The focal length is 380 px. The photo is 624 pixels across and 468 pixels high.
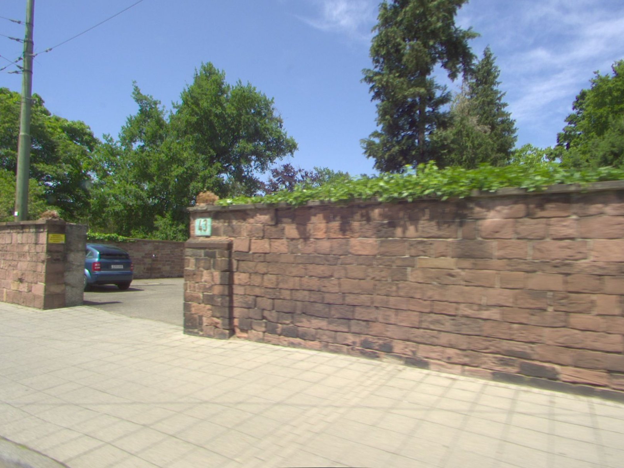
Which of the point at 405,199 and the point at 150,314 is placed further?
the point at 150,314

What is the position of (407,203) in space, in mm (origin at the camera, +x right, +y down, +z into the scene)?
(1158, -355, 4615)

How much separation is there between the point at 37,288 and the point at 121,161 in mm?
27908

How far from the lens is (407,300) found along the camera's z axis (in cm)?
453

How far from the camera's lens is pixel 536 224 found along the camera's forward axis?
152 inches

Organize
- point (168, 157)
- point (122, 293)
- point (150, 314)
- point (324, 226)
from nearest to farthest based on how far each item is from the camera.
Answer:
1. point (324, 226)
2. point (150, 314)
3. point (122, 293)
4. point (168, 157)

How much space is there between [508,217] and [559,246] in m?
0.54

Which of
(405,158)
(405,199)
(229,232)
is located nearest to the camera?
(405,199)

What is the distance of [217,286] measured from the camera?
6.12 m

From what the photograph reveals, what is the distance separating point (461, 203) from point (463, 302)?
3.47 feet

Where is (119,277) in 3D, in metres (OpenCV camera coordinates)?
(-6.52, 1.42, 13.20)

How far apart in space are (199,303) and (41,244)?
5238 millimetres

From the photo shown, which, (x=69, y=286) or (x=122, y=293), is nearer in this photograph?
(x=69, y=286)

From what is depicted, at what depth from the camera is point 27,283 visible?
30.5 ft

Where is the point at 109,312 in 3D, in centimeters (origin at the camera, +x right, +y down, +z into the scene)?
(-451, 170, 866)

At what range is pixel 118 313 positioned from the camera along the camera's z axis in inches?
341

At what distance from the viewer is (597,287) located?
3556 mm

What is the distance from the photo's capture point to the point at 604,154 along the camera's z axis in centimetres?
1576

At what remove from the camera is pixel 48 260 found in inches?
349

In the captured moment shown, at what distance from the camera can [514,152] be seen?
77.0 feet

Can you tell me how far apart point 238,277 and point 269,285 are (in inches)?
24.3

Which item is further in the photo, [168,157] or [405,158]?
[168,157]

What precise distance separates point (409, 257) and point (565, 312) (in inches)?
65.1
